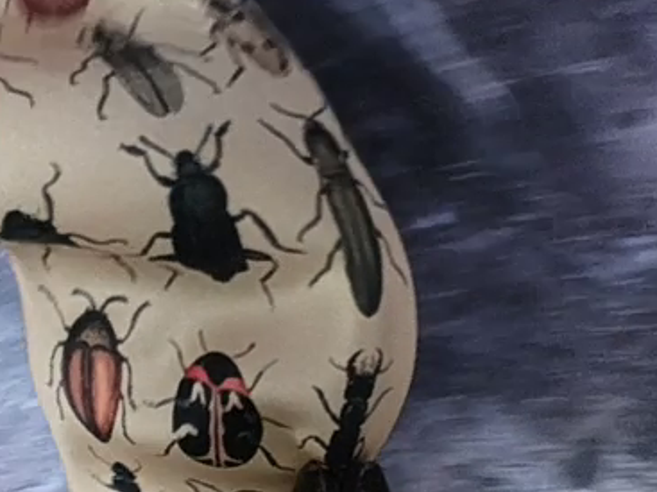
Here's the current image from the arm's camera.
(1) For this image, determine the depth of the point at 315,265.
1. 7.4 inches
2. 3.9 inches
Solution: 2
(2) For this image, determine the depth of the point at 154,487.
1. 4.5 inches
2. 7.9 inches
3. 2.5 inches
4. 14.0 inches
Solution: 1
(3) For this image, determine the depth of the point at 153,99.
1. 2.0 inches
2. 3.8 inches
3. 7.2 inches
Solution: 2
